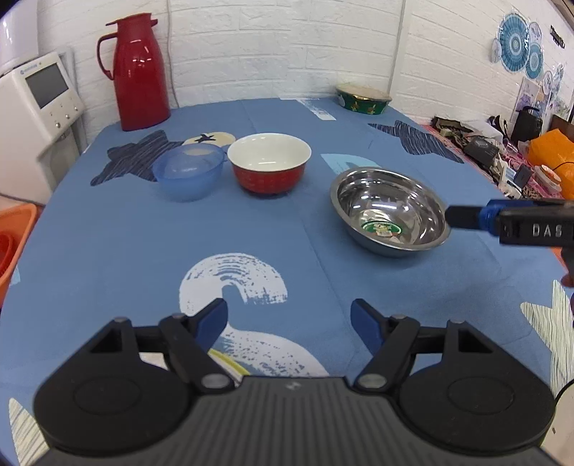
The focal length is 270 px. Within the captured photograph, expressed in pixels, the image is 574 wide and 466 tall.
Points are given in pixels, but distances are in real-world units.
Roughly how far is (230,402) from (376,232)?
11.21 inches

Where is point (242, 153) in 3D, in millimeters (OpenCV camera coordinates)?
(-74, -117, 352)

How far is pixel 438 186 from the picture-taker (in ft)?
1.339

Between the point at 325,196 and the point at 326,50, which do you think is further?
the point at 326,50

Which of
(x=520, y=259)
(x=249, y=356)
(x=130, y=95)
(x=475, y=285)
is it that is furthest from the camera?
(x=130, y=95)

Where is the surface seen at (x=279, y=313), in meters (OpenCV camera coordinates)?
(-0.015, 0.067, 0.232)

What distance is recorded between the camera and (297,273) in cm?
26.4

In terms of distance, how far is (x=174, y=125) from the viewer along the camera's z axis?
1.746 feet

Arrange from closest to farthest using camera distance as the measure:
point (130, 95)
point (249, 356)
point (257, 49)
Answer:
point (249, 356), point (130, 95), point (257, 49)

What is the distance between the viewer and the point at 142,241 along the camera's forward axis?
0.278 m

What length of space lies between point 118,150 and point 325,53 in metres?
0.600

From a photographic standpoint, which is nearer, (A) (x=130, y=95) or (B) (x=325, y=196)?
(B) (x=325, y=196)

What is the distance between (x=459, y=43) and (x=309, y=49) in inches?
23.54

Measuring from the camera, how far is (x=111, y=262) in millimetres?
250

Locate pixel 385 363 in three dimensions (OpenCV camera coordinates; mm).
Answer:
(25, 36, 67)

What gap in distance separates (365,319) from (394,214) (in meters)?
0.230

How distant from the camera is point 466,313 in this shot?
0.237 m

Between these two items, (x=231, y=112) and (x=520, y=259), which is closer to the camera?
(x=520, y=259)

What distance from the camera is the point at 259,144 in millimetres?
366

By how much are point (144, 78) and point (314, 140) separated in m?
0.427

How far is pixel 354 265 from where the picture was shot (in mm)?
276

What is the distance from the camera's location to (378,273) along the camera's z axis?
27.0 centimetres
